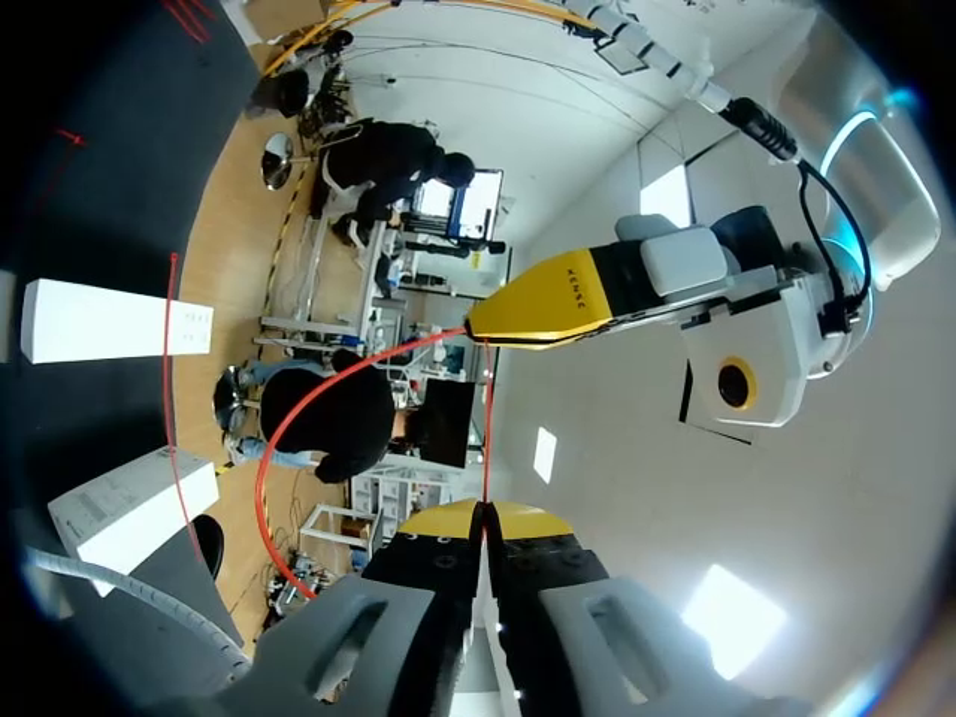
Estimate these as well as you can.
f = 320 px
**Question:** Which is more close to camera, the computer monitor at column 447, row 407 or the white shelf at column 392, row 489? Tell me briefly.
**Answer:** The computer monitor, it seems.

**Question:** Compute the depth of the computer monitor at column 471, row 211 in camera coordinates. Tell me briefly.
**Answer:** Close to 214.6 cm.

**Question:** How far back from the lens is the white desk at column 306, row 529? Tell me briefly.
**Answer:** Looks like 233.5 cm.

